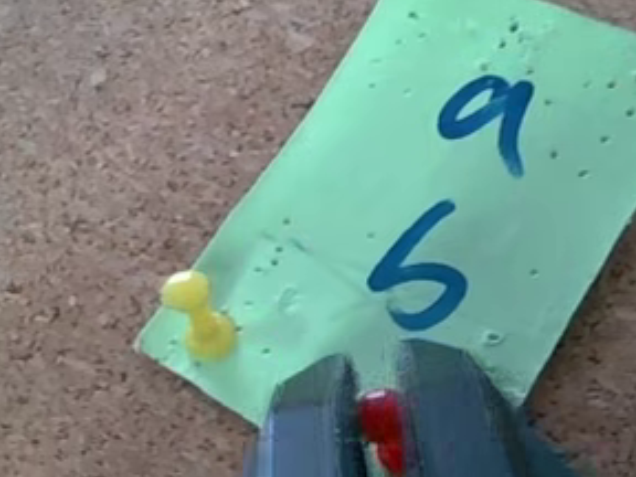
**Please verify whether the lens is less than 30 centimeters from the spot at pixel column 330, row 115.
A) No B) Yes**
B

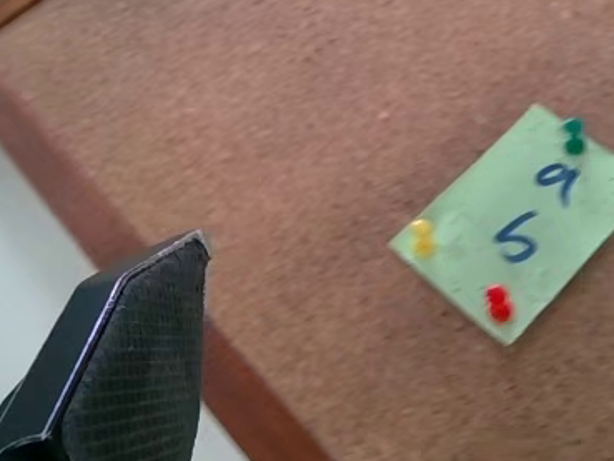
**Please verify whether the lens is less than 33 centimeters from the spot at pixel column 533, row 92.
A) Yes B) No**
A

